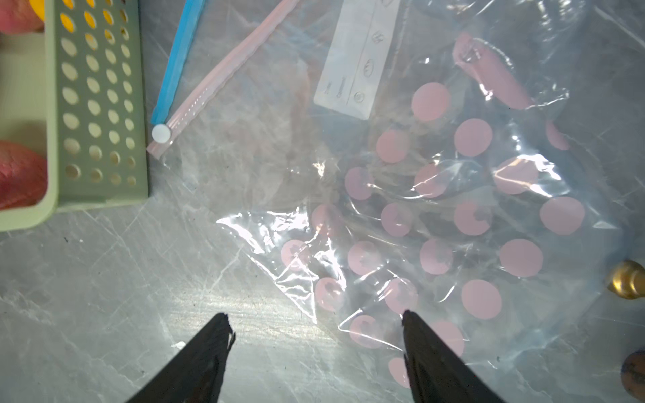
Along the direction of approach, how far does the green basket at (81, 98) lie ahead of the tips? 0.091 meters
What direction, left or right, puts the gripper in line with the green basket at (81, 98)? left
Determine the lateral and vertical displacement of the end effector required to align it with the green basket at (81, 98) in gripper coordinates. 0.151 meters to the left; 0.076 meters up
